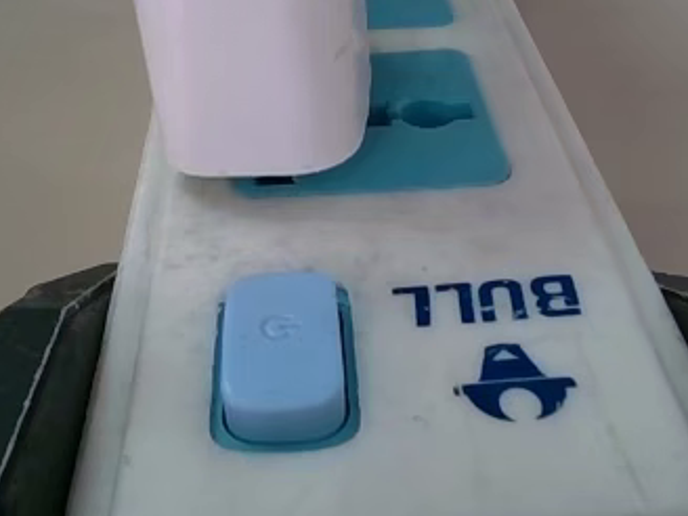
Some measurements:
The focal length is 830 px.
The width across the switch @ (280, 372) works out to 1 centimeter.
